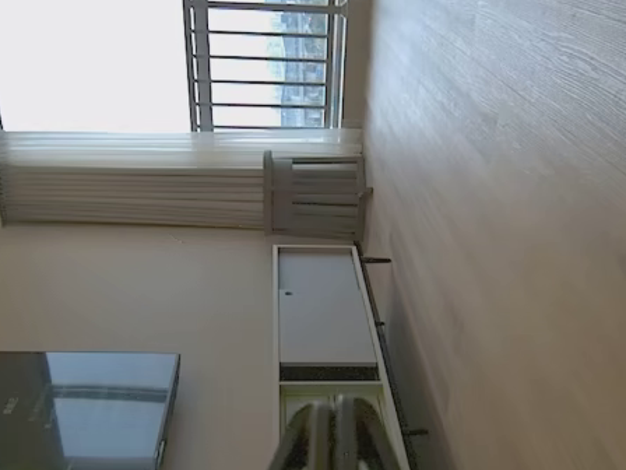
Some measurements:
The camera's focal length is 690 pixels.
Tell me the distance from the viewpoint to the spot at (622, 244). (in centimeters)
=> 98.6
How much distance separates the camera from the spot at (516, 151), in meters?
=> 1.438
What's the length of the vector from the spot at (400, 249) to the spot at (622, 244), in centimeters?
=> 181.4
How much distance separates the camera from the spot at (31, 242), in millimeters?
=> 3848
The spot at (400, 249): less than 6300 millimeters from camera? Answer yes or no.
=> Yes.
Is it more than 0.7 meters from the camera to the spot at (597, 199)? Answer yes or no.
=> Yes.
